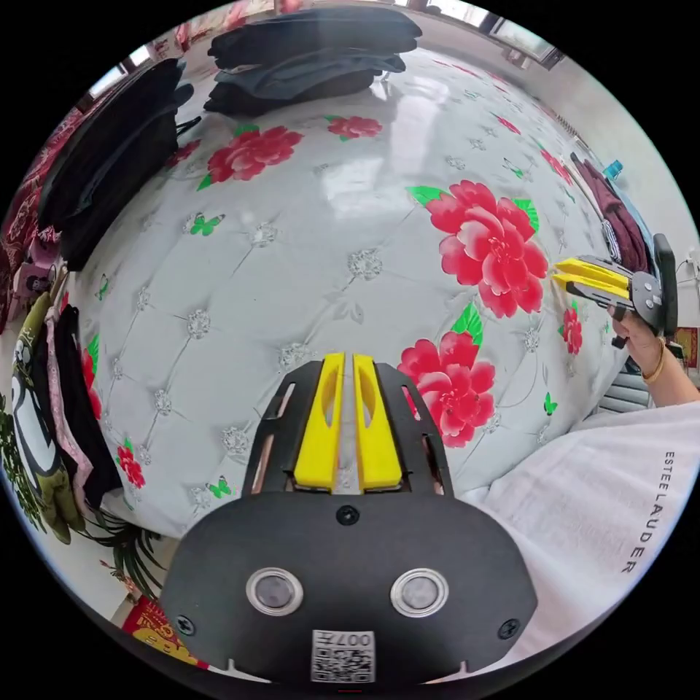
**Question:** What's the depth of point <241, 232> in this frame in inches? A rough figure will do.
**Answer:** 8 inches

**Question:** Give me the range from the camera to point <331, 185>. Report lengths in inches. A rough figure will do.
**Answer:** 8 inches

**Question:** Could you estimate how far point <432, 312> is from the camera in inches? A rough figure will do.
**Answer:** 8 inches

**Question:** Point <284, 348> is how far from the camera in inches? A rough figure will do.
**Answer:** 8 inches

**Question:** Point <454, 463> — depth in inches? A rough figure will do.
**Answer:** 9 inches

